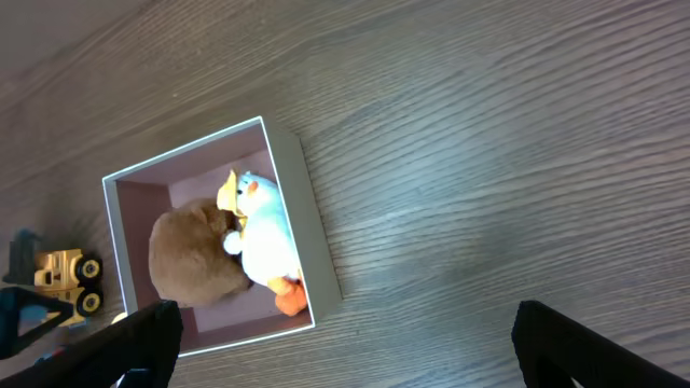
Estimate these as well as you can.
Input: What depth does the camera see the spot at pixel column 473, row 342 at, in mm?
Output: about 341 mm
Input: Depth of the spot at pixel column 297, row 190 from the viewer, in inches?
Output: about 13.6 in
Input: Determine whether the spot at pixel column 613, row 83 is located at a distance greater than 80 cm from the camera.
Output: no
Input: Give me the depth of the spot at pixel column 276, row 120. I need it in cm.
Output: about 41.2 cm
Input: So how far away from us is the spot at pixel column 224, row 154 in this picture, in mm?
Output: about 385 mm
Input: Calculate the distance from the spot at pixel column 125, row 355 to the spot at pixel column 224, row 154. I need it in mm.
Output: about 331 mm
